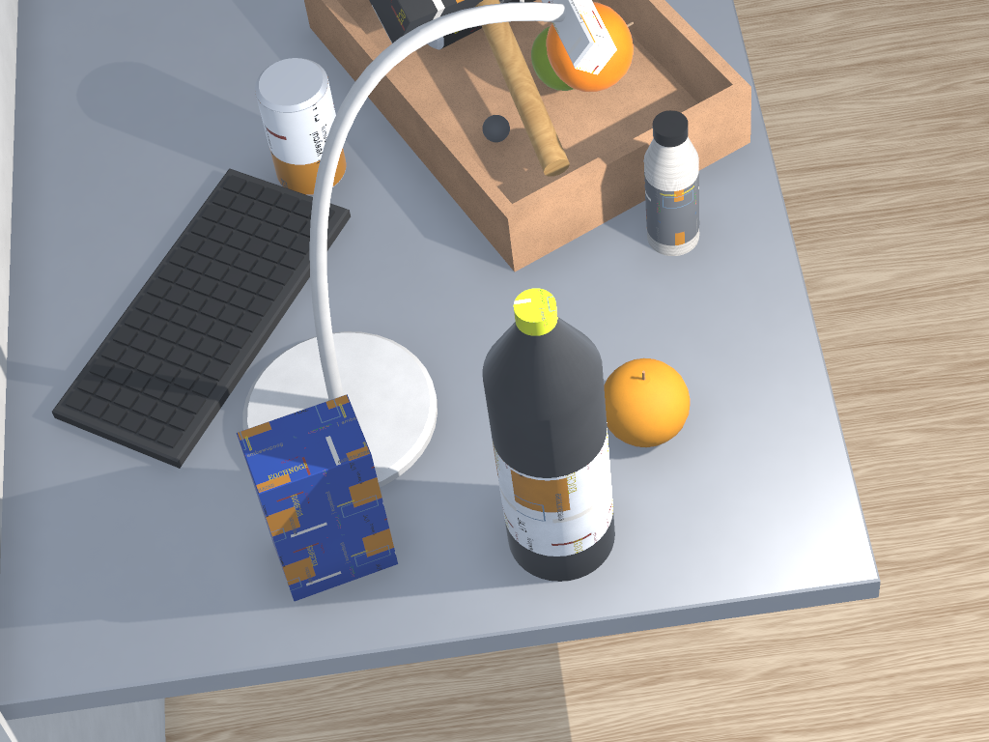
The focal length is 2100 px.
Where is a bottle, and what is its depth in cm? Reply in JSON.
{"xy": [551, 442], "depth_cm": 153.0}
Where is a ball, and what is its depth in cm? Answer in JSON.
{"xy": [495, 128], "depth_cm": 195.1}
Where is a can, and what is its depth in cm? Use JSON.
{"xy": [296, 121], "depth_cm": 186.9}
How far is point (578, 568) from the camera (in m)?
1.68
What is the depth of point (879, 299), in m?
2.65
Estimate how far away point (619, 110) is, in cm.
198.1
